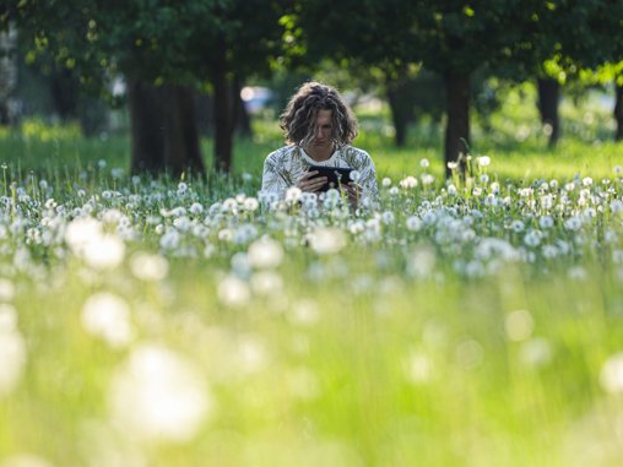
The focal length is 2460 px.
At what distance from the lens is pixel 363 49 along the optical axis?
3577 cm

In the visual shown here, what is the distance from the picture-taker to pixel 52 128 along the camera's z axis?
252 feet

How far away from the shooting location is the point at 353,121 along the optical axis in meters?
20.6

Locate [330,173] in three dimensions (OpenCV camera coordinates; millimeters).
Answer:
(157, -498, 20348)

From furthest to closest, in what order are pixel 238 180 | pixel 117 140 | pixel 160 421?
pixel 117 140, pixel 238 180, pixel 160 421

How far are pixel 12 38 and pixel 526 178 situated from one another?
149 ft

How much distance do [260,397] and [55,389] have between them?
3.11 ft

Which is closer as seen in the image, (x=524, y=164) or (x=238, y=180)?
(x=238, y=180)

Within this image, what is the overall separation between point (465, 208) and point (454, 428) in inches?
382

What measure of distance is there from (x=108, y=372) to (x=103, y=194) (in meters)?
10.8

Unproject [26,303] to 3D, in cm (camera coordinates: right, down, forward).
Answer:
(-133, 33, 1144)

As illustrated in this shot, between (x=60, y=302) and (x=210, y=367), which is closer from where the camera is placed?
(x=210, y=367)

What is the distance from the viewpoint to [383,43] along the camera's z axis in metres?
35.1

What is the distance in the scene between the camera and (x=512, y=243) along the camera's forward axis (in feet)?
52.6

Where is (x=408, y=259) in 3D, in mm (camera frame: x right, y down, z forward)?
(544, 144, 13700)

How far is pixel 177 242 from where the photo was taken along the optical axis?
1357 cm

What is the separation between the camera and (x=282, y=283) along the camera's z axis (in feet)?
36.7

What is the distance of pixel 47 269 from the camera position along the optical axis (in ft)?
46.6

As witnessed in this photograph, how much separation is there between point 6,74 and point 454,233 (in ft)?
184

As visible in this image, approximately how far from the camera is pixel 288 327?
34.0ft

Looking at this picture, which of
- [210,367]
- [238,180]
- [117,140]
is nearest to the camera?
[210,367]

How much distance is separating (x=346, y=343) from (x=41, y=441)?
1.85 m
